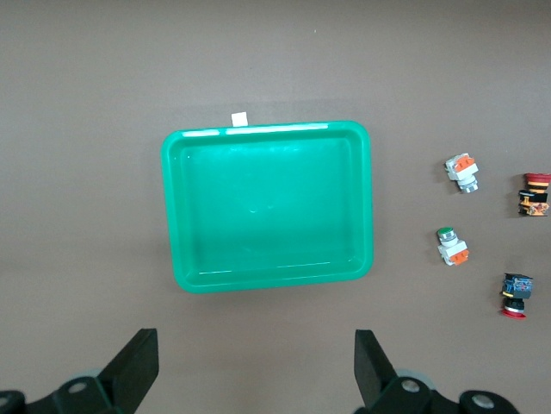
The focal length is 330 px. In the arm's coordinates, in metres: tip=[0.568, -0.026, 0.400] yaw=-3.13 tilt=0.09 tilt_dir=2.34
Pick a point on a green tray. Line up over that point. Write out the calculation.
Green tray: pixel (269, 202)
Where the gripper would land: (256, 210)
Offset right in the image: about 0.021 m
Offset up in the image: about 0.014 m
Image right, in the arm's axes = (cos(yaw), sin(yaw)) = (cos(-3.13), sin(-3.13)) = (-1.000, -0.012)
Image up, in the arm's axes = (-sin(yaw), cos(yaw)) = (0.012, -1.000)
Move = offset right * image right + offset up * image up = 0.021 * (-1.000, -0.012) + 0.014 * (0.012, -1.000) = (-0.021, -0.014) m
Goal = tip + move = (0.568, -0.026) + (-0.021, -0.014) = (0.547, -0.040) m
Length of the move = sqrt((-0.021)^2 + (-0.014)^2) = 0.025 m
Lined up to begin with (within 0.02 m)? 0.025 >= 0.02, so no
